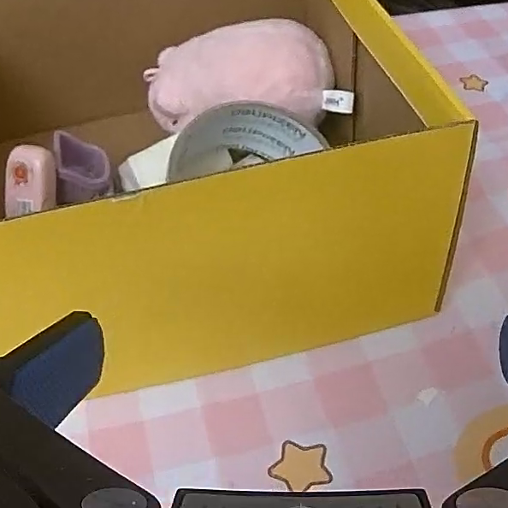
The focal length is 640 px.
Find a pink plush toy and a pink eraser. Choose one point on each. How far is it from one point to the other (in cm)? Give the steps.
Pink plush toy: pixel (256, 61), depth ≈ 34.4 cm
Pink eraser: pixel (28, 180), depth ≈ 29.0 cm
Difference across the image ≈ 12.5 cm
Depth difference = 34.4 - 29.0 = 5.4 cm
Straight-line distance = √(difference across the image² + depth difference²) = √(12.5² + 5.4²) = 13.6 cm
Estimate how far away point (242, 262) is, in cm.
23.2
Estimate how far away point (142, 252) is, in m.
0.214
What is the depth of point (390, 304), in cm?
28.1
